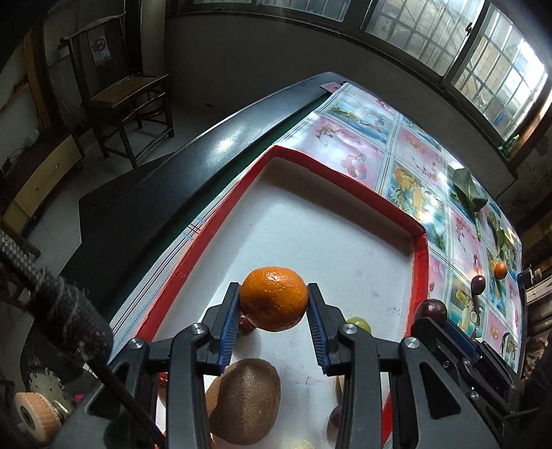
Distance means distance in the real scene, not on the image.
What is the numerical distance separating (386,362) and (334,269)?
0.13 metres

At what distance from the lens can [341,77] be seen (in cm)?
46.6

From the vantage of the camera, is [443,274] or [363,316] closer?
[363,316]

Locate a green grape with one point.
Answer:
(361, 323)

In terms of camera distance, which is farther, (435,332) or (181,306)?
(181,306)

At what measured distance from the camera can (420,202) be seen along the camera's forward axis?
0.27 metres

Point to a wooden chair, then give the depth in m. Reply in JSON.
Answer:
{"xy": [128, 93], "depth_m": 0.718}

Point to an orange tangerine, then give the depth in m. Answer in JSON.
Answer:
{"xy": [273, 297], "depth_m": 0.097}

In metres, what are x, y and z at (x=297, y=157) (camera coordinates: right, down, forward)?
(0.024, -0.080, 0.213)

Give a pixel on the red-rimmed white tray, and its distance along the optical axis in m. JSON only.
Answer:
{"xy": [327, 224], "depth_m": 0.208}

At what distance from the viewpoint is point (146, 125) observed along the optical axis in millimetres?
1289

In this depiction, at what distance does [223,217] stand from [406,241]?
0.20 metres

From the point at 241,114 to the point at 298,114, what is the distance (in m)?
0.10

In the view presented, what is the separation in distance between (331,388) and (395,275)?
13.2 centimetres

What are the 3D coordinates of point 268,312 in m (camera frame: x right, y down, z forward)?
(-0.003, 0.038, 0.098)

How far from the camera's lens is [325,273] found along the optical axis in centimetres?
18.3

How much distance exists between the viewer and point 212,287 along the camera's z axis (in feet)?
0.52

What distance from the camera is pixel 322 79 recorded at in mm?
417

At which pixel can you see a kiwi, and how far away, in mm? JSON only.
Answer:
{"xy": [247, 401], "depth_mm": 92}

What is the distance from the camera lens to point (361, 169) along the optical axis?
10.63 inches

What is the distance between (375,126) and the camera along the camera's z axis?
349 mm

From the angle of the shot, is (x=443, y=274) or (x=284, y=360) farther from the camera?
(x=443, y=274)
